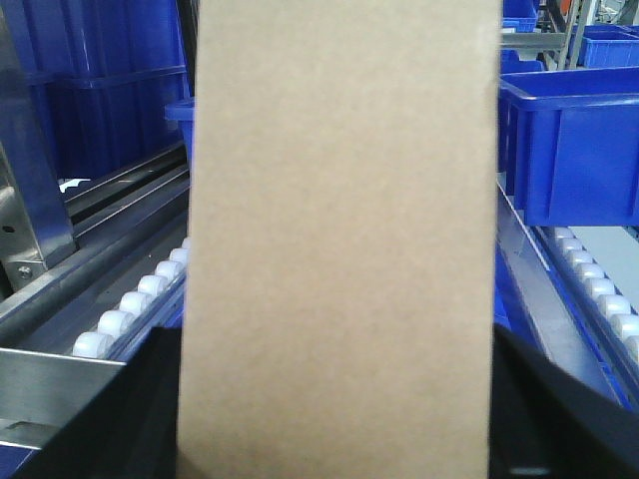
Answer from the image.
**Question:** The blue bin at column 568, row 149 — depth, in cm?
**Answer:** 58.8 centimeters

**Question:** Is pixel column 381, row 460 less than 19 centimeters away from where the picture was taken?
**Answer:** yes

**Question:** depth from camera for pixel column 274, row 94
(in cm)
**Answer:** 8.4 centimeters

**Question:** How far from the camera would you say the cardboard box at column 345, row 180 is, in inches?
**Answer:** 3.3 inches

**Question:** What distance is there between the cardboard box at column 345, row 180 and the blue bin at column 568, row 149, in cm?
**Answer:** 58.8 centimeters

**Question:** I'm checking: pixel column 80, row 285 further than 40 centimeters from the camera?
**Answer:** yes

